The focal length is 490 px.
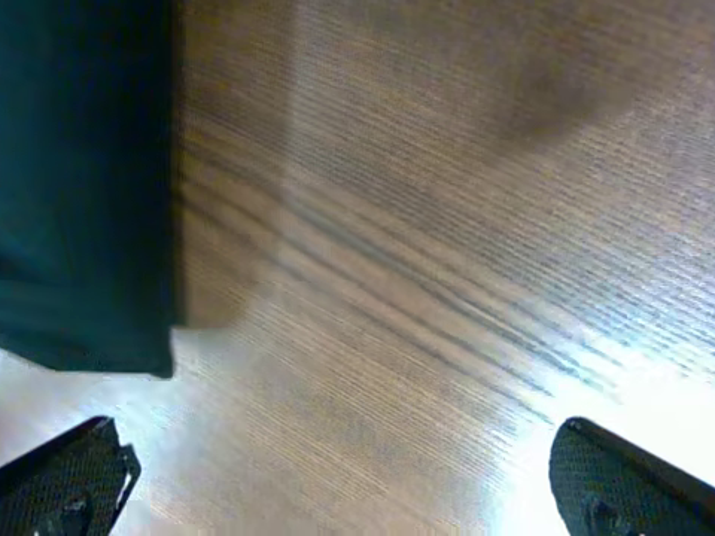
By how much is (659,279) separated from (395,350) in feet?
0.273

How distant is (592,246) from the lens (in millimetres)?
141

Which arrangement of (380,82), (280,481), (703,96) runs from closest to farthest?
(703,96) → (380,82) → (280,481)

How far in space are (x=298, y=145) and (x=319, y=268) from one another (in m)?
0.043

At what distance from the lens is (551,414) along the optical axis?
0.161 metres

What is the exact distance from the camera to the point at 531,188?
0.141 meters

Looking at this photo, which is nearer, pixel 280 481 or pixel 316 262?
pixel 316 262

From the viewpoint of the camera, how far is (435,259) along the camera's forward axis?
158 mm

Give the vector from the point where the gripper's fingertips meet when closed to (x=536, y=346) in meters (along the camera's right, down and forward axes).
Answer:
(0.061, -0.010, 0.061)

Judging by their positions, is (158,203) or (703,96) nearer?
(703,96)

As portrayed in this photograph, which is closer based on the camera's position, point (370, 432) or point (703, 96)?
point (703, 96)

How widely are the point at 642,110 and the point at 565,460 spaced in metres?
0.091

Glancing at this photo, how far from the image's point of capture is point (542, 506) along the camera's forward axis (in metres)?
0.173

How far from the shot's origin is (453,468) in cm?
18.1

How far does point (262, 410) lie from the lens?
0.667 feet

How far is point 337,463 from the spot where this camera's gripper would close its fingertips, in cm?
11.4

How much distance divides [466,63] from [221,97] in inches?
3.25

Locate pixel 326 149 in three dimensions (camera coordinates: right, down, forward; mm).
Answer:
(-10, -39, 158)

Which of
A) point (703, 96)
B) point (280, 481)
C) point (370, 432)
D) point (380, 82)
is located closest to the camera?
point (703, 96)

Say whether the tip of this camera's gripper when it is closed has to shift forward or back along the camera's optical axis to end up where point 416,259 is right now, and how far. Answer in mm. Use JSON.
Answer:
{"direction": "forward", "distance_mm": 65}

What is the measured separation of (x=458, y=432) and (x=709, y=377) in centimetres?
7.8

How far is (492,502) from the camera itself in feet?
0.590

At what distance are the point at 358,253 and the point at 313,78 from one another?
59 mm

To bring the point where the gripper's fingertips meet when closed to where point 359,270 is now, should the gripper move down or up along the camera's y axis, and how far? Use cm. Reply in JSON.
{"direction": "up", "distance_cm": 3.4}

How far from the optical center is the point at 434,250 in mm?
157

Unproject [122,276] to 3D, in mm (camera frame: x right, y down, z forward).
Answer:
(-96, 3, 193)

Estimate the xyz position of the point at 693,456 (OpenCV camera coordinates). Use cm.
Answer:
(10.2, 5.7, 15.0)
